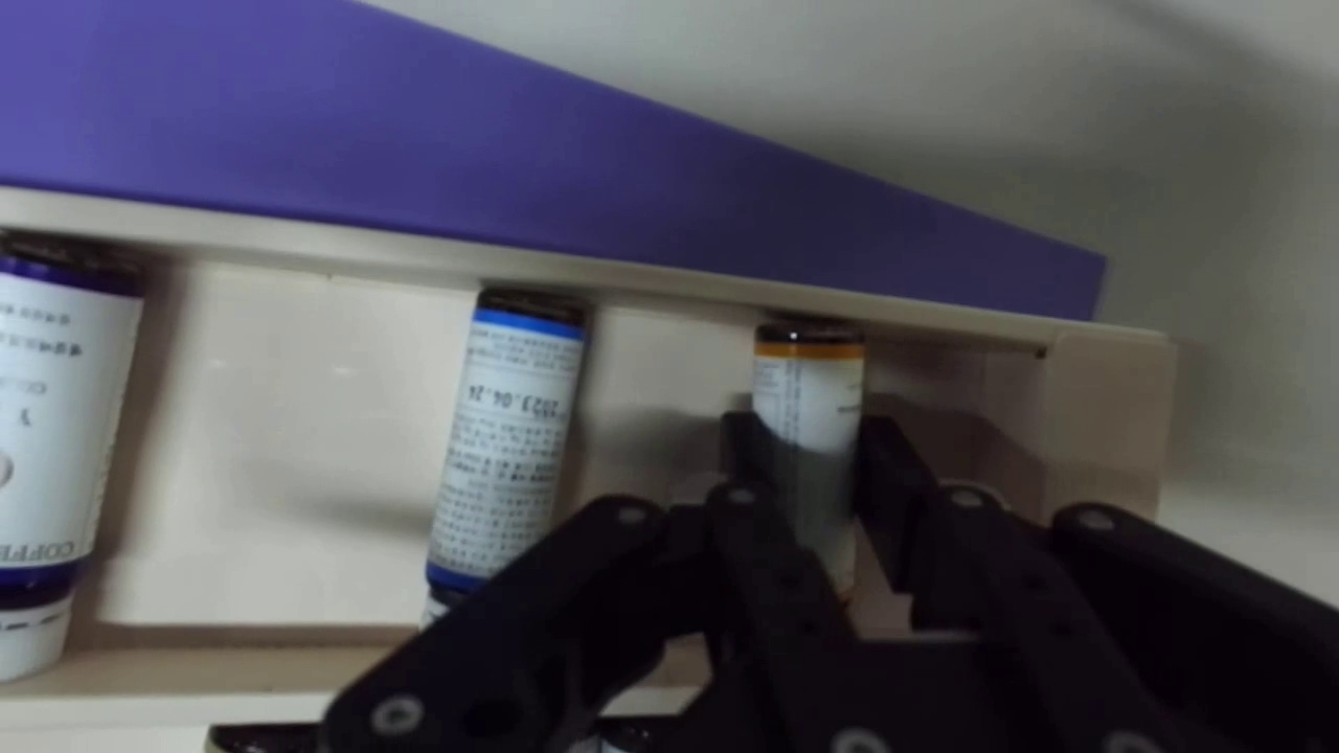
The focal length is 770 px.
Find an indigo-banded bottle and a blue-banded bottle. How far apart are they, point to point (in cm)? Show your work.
Indigo-banded bottle: pixel (53, 419), depth ≈ 13.5 cm
Blue-banded bottle: pixel (506, 429), depth ≈ 15.2 cm
Difference in the image plane ≈ 7.6 cm
Depth difference = 15.2 − 13.5 = 1.7 cm
Straight-line distance = √(difference in the image plane² + depth difference²) = √(7.6² + 1.7²) = 7.8 cm
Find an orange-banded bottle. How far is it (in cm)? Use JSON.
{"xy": [809, 383], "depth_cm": 16.1}
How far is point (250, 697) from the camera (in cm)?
14.7
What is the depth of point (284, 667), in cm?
15.7
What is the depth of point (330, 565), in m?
0.168
